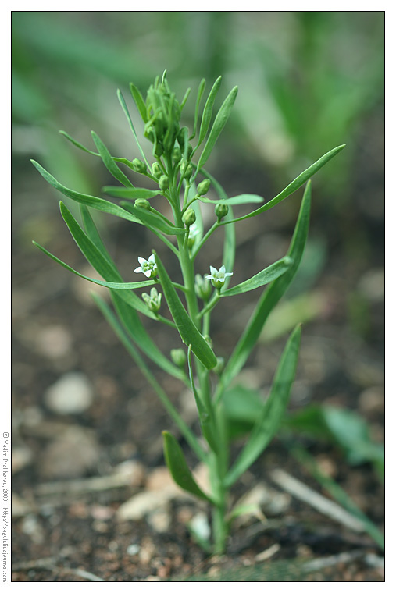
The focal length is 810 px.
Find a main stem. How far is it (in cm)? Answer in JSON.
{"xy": [205, 383], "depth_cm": 18.0}
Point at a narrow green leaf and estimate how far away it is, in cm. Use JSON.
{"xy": [271, 294], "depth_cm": 17.8}
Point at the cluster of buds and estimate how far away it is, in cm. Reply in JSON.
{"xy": [162, 116], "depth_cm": 15.3}
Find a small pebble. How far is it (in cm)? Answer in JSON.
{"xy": [69, 394], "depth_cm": 25.4}
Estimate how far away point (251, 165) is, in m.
0.343
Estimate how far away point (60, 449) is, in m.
0.234
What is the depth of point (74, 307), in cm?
29.2
